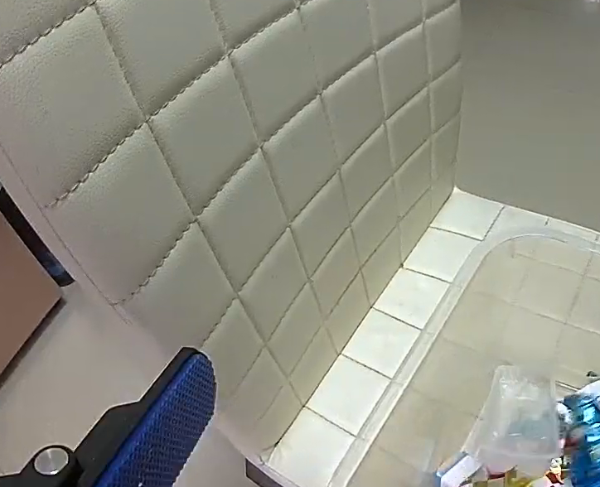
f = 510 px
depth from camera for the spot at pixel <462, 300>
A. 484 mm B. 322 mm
B
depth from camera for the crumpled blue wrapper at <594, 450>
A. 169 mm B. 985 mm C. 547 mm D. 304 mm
D
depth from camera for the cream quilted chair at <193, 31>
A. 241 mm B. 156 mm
A
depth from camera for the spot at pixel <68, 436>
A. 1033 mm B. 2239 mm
A
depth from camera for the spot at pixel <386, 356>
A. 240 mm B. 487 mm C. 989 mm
B
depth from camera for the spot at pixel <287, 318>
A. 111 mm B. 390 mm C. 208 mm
B
